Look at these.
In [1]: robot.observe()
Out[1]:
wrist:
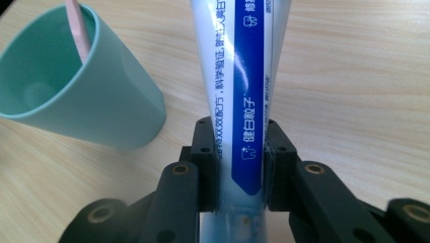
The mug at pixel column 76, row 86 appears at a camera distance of 11.8 cm.
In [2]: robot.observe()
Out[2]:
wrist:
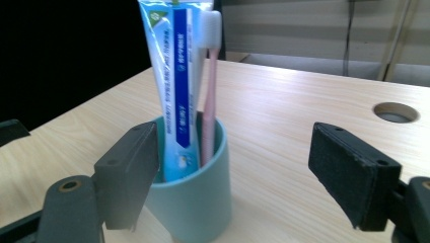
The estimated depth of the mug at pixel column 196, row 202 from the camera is 16.2 cm.
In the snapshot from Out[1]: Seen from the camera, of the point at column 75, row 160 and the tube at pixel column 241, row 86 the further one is the point at column 75, row 160.
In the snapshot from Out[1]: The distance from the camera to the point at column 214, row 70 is 7.8 cm.
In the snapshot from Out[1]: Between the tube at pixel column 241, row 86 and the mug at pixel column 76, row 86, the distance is 9.4 cm.
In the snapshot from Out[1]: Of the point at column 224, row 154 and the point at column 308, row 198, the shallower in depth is the point at column 308, row 198.
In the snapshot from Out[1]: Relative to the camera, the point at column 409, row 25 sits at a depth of 17.9 cm.
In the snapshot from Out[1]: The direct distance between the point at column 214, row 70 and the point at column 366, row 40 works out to 17.4 cm.
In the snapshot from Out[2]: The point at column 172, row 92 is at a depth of 16.1 cm.
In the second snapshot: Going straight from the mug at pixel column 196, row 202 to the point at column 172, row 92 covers 8.2 cm.
